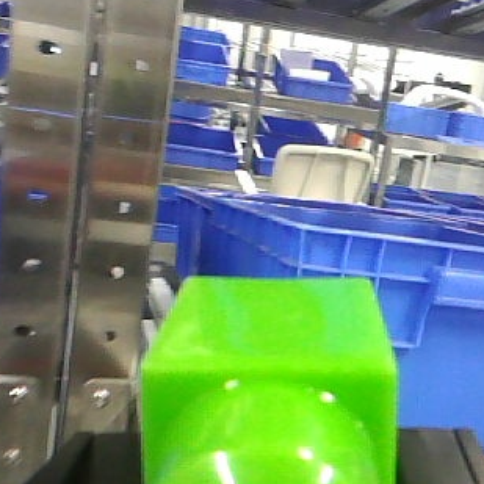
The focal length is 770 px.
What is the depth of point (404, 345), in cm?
56.6
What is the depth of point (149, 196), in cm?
54.9
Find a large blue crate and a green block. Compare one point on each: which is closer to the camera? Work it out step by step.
Large blue crate: at (465, 328), depth ≈ 58.0 cm
Green block: at (265, 375), depth ≈ 8.8 cm
Depths: 8.8 < 58.0
Closer: green block
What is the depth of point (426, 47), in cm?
113.0
